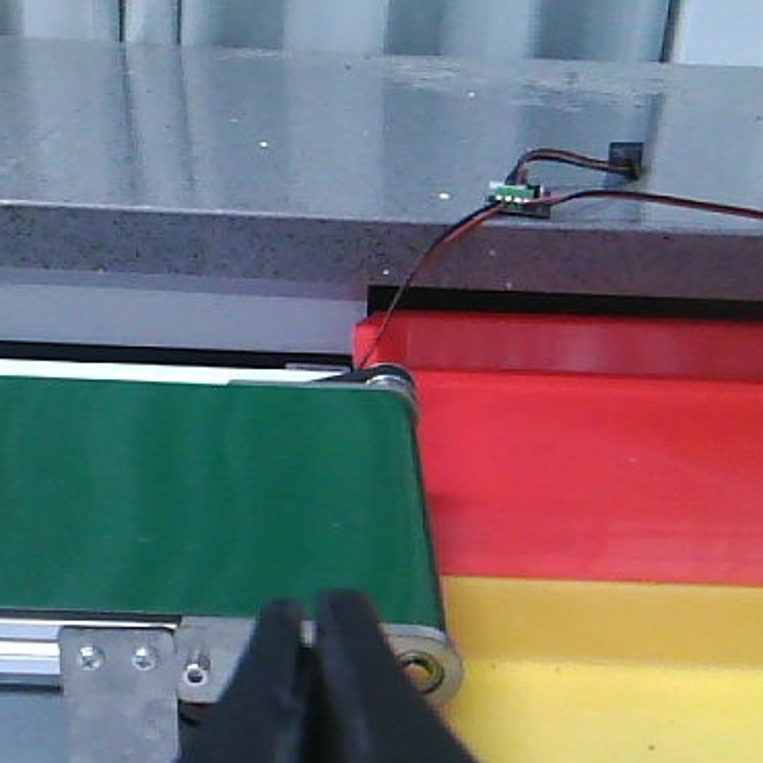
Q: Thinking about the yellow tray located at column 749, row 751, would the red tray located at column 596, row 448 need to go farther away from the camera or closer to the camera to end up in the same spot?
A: closer
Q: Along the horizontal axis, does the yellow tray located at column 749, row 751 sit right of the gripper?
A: Yep
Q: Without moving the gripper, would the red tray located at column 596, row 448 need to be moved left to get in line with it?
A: Yep
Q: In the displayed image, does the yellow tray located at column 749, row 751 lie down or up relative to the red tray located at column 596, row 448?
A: down
